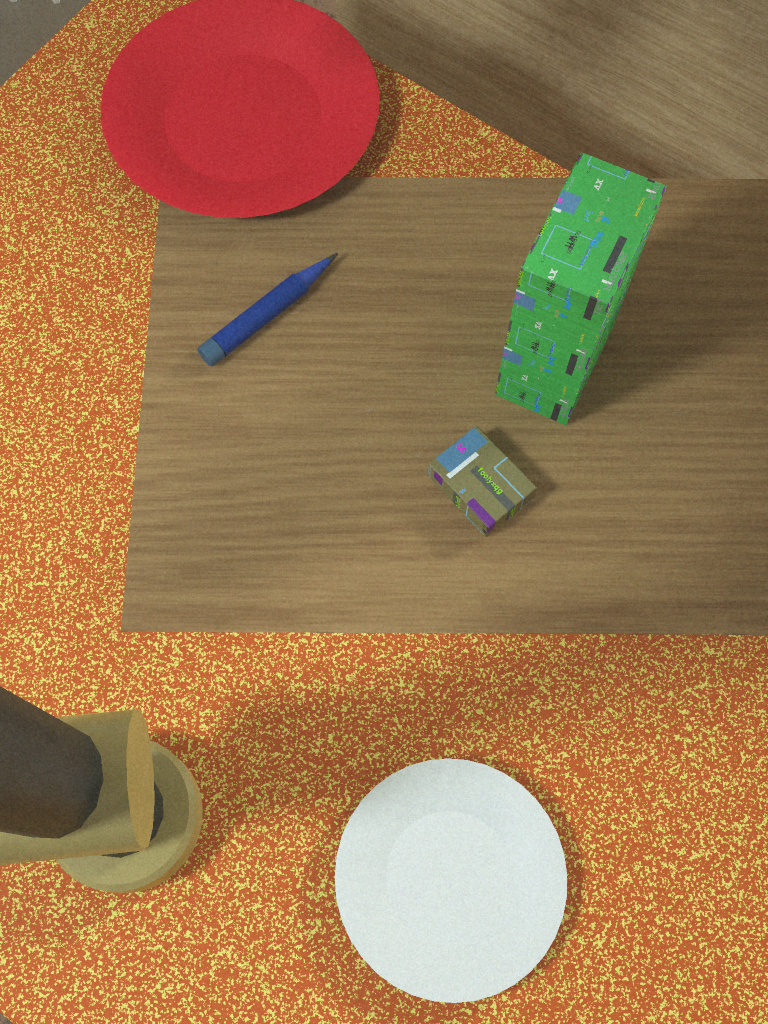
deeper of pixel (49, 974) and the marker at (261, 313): marker at (261, 313)
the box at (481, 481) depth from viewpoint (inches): 32.0
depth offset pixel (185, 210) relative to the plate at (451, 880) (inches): 6.3
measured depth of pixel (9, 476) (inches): 33.0
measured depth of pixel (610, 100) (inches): 48.6
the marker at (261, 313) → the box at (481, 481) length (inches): 8.6
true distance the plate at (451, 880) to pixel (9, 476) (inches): 17.0
